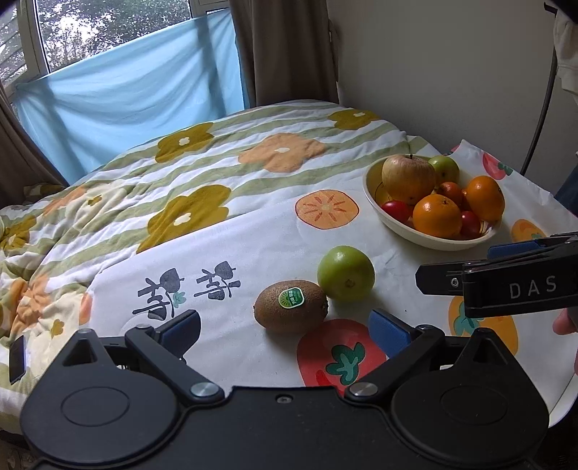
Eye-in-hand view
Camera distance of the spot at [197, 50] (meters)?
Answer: 1.115
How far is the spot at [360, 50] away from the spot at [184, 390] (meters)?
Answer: 1.479
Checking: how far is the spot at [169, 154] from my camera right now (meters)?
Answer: 0.985
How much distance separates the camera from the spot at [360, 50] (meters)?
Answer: 1.033
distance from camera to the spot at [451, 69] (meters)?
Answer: 0.687
